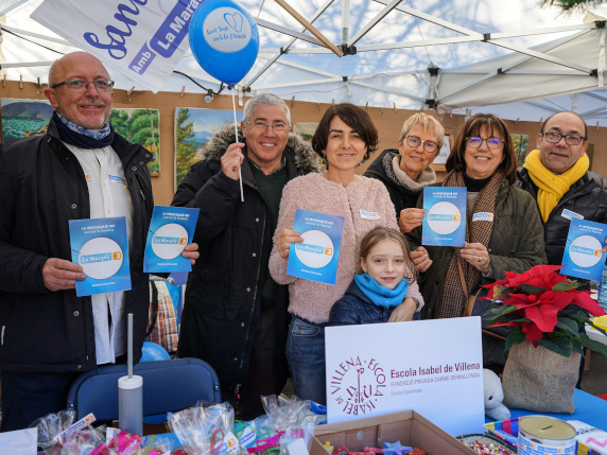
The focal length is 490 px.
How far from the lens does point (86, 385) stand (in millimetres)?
1762

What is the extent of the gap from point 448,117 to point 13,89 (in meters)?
5.22

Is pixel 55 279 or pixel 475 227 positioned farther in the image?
pixel 475 227

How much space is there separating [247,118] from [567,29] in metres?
3.80

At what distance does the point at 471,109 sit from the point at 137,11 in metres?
5.49

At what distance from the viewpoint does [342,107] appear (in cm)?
217

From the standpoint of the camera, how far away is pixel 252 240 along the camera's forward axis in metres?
2.39

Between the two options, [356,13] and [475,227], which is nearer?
[475,227]

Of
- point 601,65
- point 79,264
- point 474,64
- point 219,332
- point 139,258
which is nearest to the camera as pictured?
point 79,264

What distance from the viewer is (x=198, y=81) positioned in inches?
231

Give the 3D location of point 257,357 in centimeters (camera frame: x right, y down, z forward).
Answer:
(-24, 69, 257)

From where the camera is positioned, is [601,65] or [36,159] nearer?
[36,159]

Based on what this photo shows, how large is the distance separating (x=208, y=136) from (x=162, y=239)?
13.4ft

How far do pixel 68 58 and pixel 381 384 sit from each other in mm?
1745

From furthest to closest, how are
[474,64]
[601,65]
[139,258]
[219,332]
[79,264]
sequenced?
[474,64], [601,65], [219,332], [139,258], [79,264]

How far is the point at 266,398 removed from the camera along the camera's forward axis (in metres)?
1.37

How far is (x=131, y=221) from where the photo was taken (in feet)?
6.68

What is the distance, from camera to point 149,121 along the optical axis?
5678 mm

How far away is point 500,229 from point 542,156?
729mm

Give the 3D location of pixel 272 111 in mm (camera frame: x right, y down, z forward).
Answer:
(-158, -586, 2470)

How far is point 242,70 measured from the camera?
7.24 ft

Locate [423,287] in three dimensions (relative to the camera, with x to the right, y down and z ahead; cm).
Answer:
(63, 32, 255)

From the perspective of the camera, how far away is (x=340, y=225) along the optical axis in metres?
1.89
